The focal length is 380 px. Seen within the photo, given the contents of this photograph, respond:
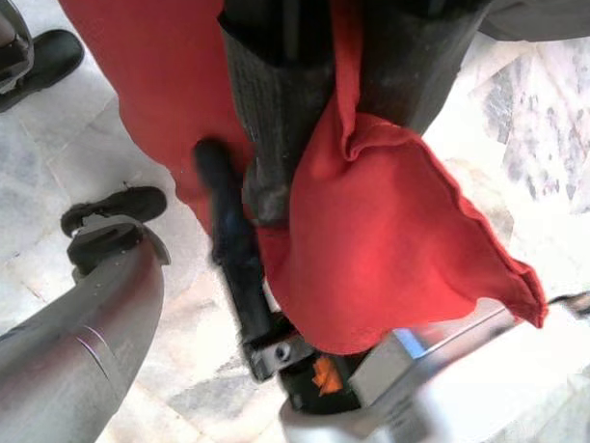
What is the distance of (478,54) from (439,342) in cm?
99.3

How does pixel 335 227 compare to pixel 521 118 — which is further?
pixel 521 118

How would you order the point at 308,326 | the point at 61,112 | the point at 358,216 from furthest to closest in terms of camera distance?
the point at 61,112 → the point at 308,326 → the point at 358,216

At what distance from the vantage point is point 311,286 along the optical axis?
0.075 m

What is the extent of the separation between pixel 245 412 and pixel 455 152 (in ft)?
2.610

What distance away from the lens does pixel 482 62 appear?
892 millimetres

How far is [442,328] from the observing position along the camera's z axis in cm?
8.0

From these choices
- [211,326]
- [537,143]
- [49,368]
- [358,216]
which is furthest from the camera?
[537,143]

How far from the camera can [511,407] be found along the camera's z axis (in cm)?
8.2

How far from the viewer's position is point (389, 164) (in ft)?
0.182

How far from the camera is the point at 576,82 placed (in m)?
0.986

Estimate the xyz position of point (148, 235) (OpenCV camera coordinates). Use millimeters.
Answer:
(-160, 15, 412)

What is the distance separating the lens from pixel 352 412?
0.397ft

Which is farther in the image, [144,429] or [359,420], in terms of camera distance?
[144,429]

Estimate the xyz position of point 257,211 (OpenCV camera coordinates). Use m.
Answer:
(-0.009, -0.002, 0.087)

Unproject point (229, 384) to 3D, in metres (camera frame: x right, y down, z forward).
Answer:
(-0.147, 0.366, 0.844)

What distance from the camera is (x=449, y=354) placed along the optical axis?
0.249 ft

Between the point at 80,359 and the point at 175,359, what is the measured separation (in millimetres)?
592

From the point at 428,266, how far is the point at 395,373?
0.103 feet

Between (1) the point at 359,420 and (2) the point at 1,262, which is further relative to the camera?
(2) the point at 1,262

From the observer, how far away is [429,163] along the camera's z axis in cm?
5.4

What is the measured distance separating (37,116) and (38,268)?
26.7 cm

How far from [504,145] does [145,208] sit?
869mm
